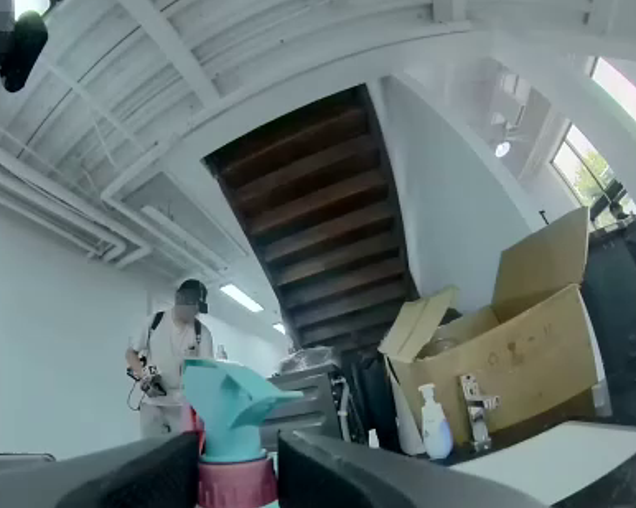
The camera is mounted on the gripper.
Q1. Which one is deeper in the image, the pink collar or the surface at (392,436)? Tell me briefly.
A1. The surface at (392,436) is further away.

